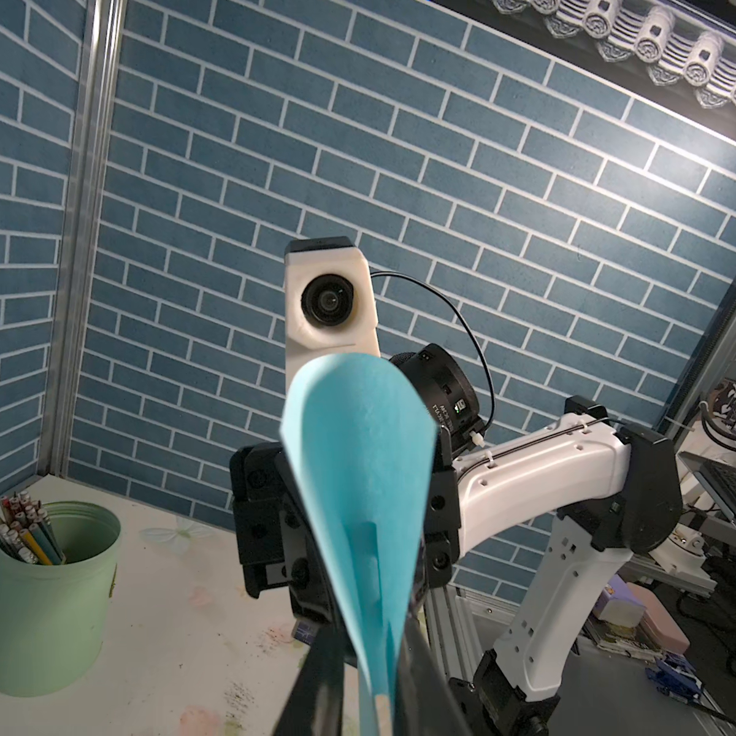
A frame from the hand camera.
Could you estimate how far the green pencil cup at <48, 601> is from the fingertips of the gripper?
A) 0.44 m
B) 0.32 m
A)
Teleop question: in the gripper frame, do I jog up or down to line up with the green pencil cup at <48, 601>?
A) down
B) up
A)
